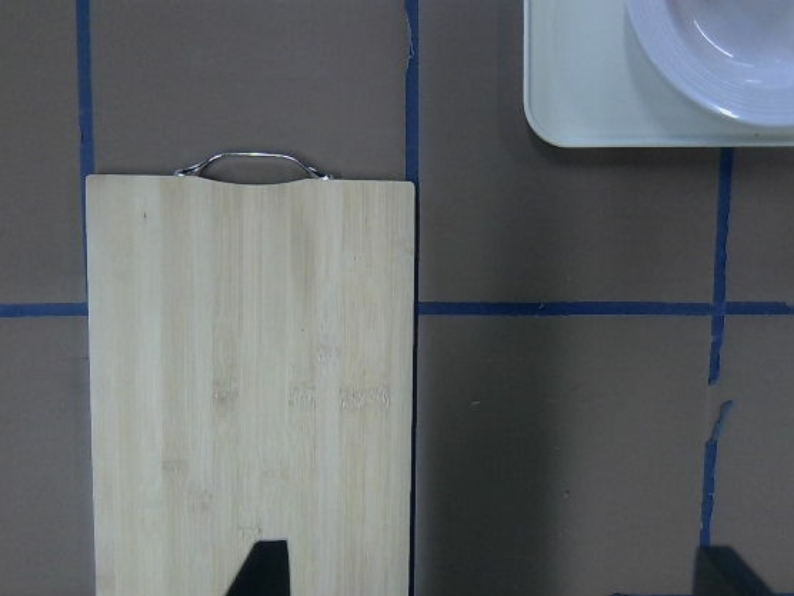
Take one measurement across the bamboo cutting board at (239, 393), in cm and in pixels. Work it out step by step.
Actual size ≈ 24.6 cm
Opposite edges: (92, 393), (410, 393)
Size in the image = 410 − 92 = 318 px
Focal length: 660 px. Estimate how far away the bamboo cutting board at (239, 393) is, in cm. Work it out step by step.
Distance = focal length × actual size / size in the image = 660 × 24.6 / 318 = 51.1 cm
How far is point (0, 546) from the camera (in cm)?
52.9
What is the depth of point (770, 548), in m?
0.54
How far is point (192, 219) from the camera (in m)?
0.50
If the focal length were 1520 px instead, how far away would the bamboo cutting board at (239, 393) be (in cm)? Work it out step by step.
Distance = focal length × actual size / size in the image = 1520 × 24.6 / 318 = 117.6 cm
